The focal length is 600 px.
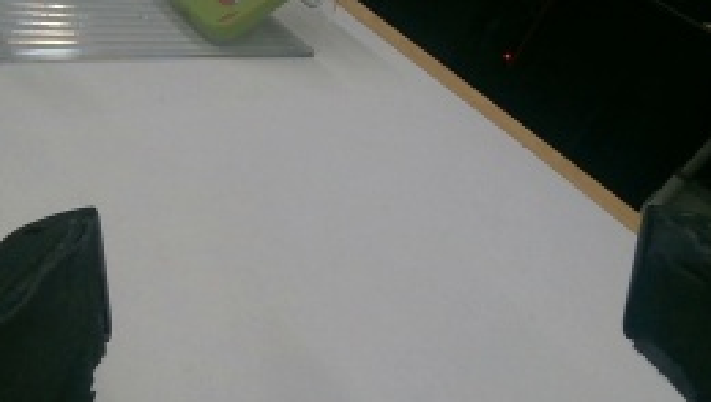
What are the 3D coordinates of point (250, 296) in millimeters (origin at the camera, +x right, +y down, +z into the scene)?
(-43, 39, 240)

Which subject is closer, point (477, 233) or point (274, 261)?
point (274, 261)

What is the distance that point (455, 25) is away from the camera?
172.2 cm

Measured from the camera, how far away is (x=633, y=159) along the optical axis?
1.693 meters

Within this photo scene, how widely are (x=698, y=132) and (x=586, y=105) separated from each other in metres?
0.309

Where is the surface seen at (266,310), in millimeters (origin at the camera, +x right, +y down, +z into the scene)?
(-36, 44, 238)

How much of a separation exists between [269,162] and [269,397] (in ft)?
0.472

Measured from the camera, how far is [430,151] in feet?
1.363

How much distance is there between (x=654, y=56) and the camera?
5.367 ft

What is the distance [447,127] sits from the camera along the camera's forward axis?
1.498ft

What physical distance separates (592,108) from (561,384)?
1.629m

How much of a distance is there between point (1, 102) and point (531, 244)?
30.2 centimetres

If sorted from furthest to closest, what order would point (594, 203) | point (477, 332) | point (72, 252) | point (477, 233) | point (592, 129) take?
point (592, 129)
point (594, 203)
point (477, 233)
point (477, 332)
point (72, 252)

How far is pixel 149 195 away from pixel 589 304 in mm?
249

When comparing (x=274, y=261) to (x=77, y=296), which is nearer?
(x=77, y=296)

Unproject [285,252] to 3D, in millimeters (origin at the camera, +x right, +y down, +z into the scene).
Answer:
(-32, 23, 270)

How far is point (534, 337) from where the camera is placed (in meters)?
0.302

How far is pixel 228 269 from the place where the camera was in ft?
0.807

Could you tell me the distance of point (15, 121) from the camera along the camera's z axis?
257mm

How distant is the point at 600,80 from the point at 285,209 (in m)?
1.661

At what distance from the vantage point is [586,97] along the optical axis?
1775mm

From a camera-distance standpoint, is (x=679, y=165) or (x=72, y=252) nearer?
(x=72, y=252)

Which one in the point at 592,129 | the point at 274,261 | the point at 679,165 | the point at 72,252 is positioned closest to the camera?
the point at 72,252
